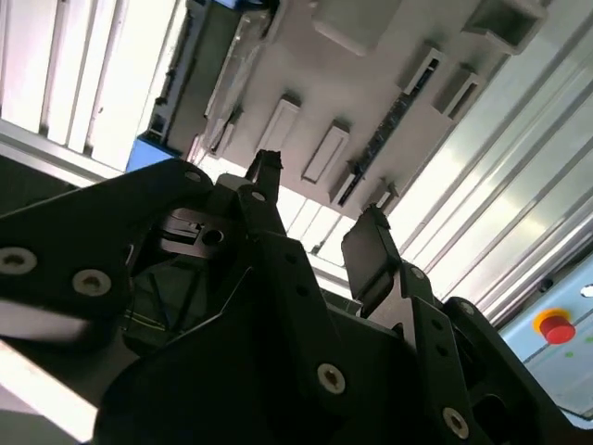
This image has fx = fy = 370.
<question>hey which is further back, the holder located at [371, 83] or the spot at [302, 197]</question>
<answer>The spot at [302, 197]</answer>
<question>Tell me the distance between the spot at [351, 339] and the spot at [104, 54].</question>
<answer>31.3 centimeters</answer>
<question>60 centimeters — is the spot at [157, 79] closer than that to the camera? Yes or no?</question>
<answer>Yes</answer>
